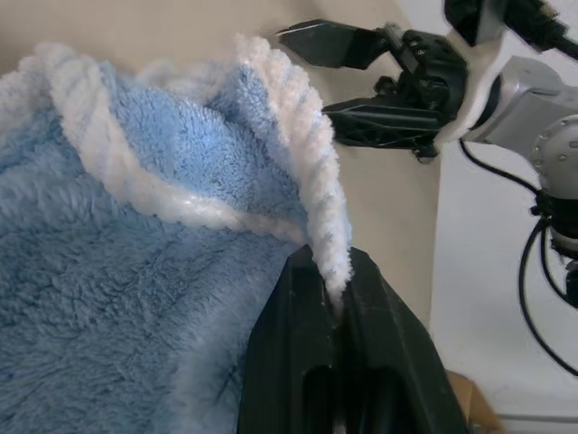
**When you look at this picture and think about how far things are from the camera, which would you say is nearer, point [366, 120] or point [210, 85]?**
point [210, 85]

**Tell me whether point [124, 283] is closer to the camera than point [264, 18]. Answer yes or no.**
yes

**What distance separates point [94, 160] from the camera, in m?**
0.079 m

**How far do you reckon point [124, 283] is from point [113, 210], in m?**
0.017 m

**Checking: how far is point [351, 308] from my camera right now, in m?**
0.066 m

